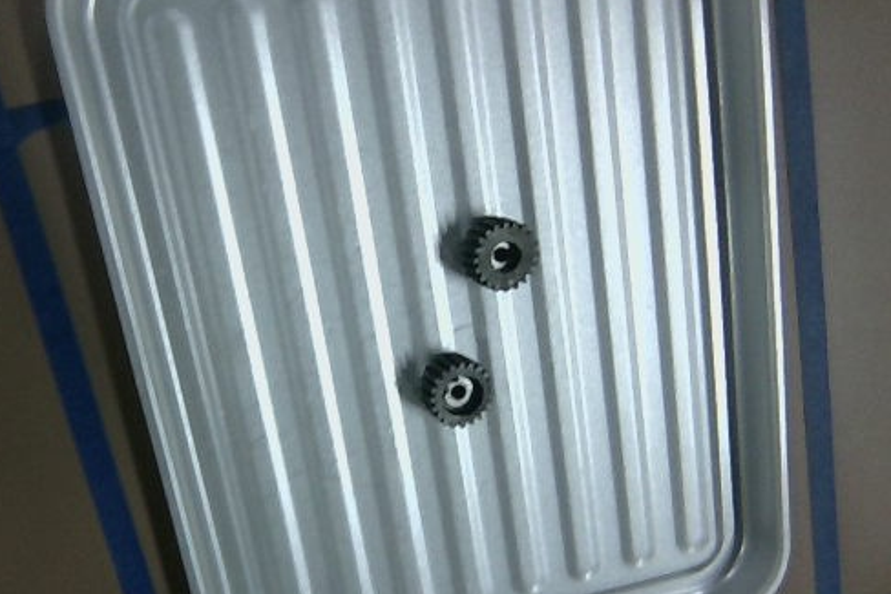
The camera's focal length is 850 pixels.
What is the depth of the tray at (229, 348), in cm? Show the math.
Physical size ≈ 21.3 cm
Opposite edges: (123, 325), (783, 281)
Size in the image = √((783 − 123)² + (325 − 281)²) = 661 px
Depth = focal length × physical size ÷ size in the image = 850 × 21.3 ÷ 661 = 27.4 cm
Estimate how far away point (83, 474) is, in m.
0.266
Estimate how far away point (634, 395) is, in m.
0.287
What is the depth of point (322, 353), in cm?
26.7
